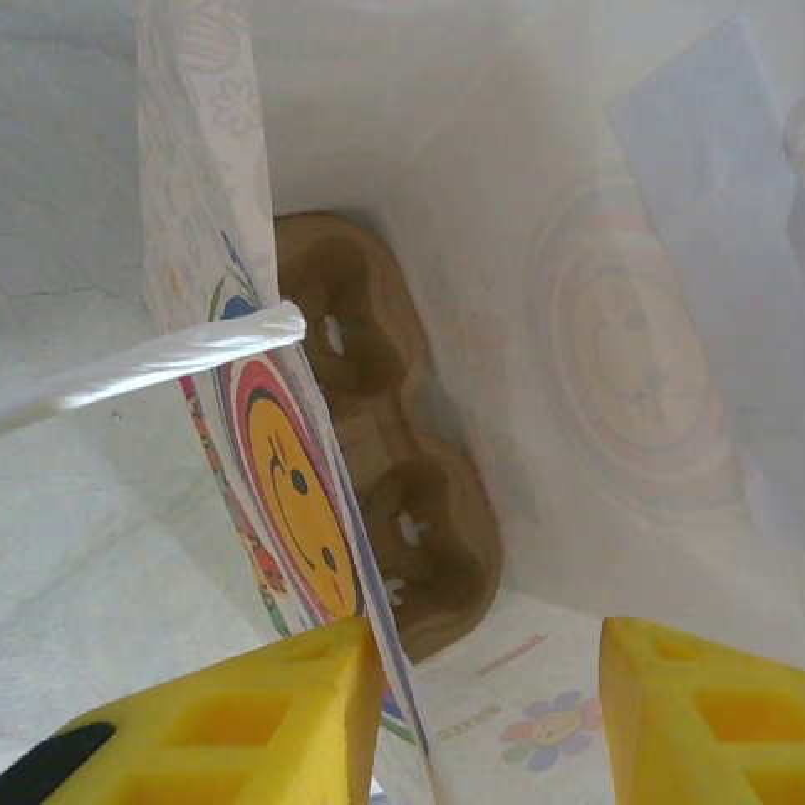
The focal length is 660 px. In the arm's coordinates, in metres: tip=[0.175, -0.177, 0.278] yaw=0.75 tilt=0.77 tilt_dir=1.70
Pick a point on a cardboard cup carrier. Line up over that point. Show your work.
Cardboard cup carrier: at (413, 487)
Going straight down, the gripper lands at: (222, 546)
Gap right in the picture ≈ 0.084 m
Gap up in the picture ≈ 0.028 m
Picture right, in the arm's axes = (cos(yaw), sin(yaw)) = (cos(0.75), sin(0.75)) = (0.732, 0.682)
Picture up, in the arm's axes = (-sin(yaw), cos(yaw)) = (-0.682, 0.732)
Move = gap right × picture right + gap up × picture up = 0.084 × (0.732, 0.682) + 0.028 × (-0.682, 0.732) = (0.042, 0.078) m
Goal = tip + move = (0.175, -0.177) + (0.042, 0.078) = (0.217, -0.099) m
Length of the move = √(0.042² + 0.078²) = 0.089 m
Lined up already (within 0.02 m)? 0.089 ≥ 0.02, so no
